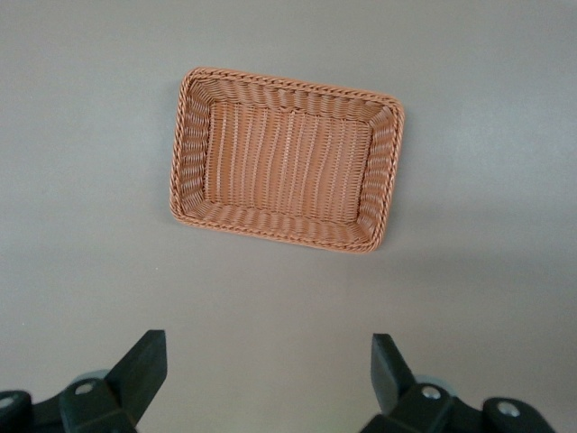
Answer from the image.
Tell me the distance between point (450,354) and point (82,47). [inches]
About 33.2 in.

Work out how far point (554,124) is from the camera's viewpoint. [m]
About 0.568 m.

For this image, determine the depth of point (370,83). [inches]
About 22.6 in.

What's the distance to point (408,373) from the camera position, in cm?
About 11.9 cm.

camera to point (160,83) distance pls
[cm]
About 59.2 cm.

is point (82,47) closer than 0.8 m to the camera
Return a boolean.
True

